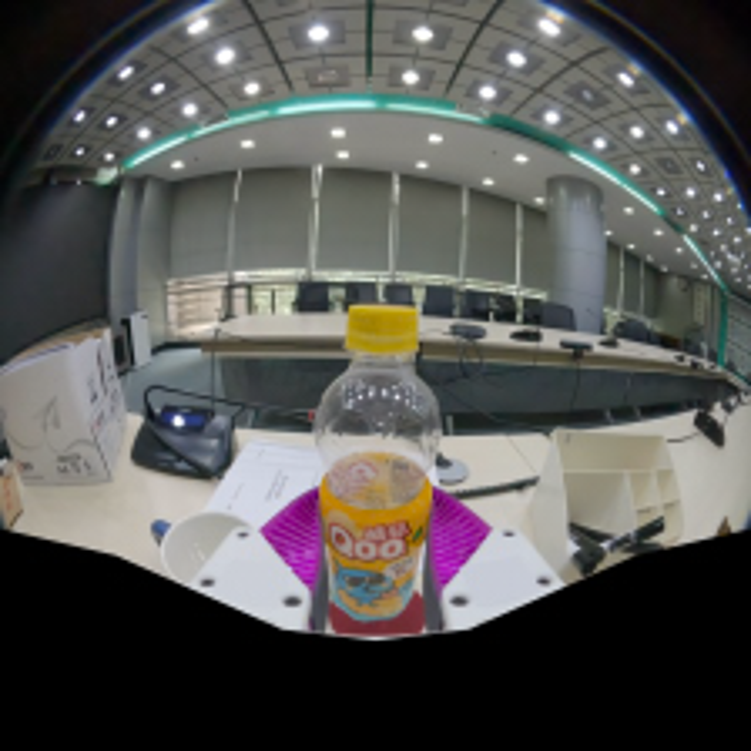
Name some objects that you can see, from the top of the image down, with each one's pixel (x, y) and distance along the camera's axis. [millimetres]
- black office chair: [397, 293], 4692 mm
- black office chair: [357, 293], 4405 mm
- black office chair: [313, 296], 4283 mm
- black office chair: [437, 300], 4600 mm
- black office chair: [477, 306], 4907 mm
- black office chair: [504, 310], 5303 mm
- black office chair: [531, 310], 5409 mm
- black office chair: [561, 316], 2727 mm
- long conference table: [283, 360], 1708 mm
- white paper sheet: [266, 477], 363 mm
- white cup: [189, 544], 188 mm

